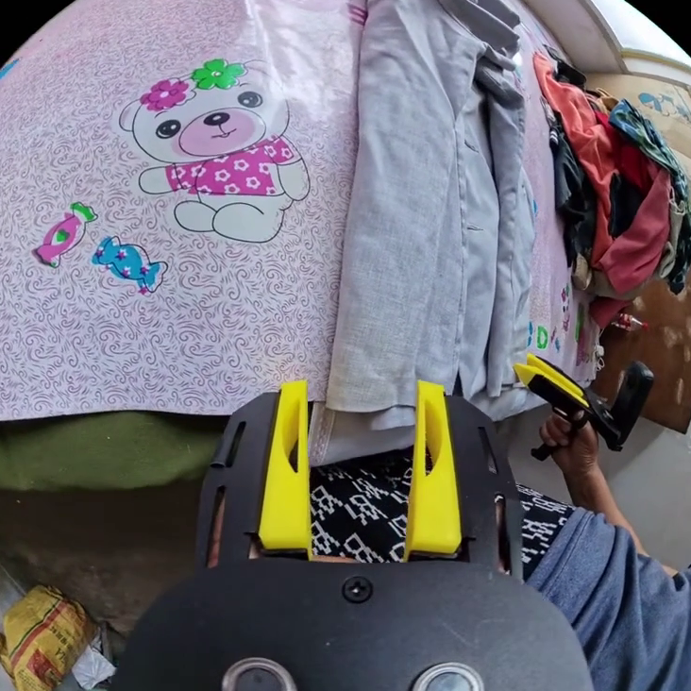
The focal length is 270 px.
Question: Camera-to-spot at (438, 280) range, in m? Return JSON.
Answer: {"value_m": 0.191}

Question: camera to the spot at (139, 267) distance pls
[m] Return JSON.
Answer: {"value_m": 0.110}

Question: What's farther from the viewpoint: the spot at (520, 211) or the spot at (183, 362)? Return JSON.
Answer: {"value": "spot at (520, 211)"}

Question: i need the depth for the spot at (264, 338)
[m] Return JSON.
Answer: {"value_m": 0.141}

Question: How far does the camera sit from the spot at (298, 232), in m? Return JSON.
Answer: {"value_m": 0.150}

Question: Report the depth value at the spot at (144, 200). [m] Return JSON.
Answer: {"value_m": 0.105}

Question: How far is the spot at (139, 267) to the spot at (438, 280), in m? Return JSON.
Answer: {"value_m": 0.191}

